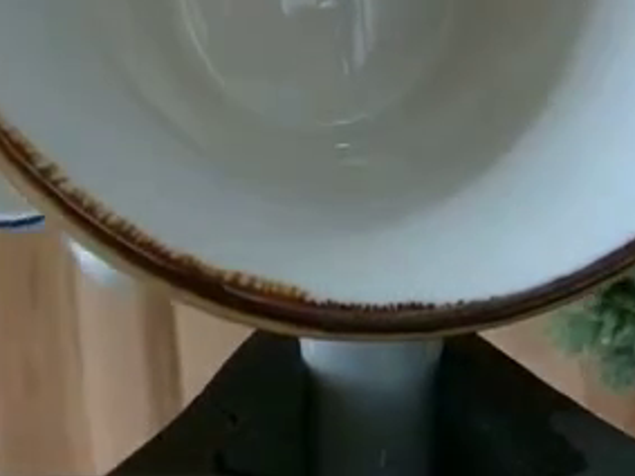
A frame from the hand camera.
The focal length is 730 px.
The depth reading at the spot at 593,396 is 341mm.
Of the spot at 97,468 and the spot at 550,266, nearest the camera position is the spot at 550,266.
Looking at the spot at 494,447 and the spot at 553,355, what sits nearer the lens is the spot at 494,447.
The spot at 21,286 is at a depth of 331mm.
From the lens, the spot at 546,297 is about 68mm away.
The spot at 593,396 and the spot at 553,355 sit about 26mm from each other.
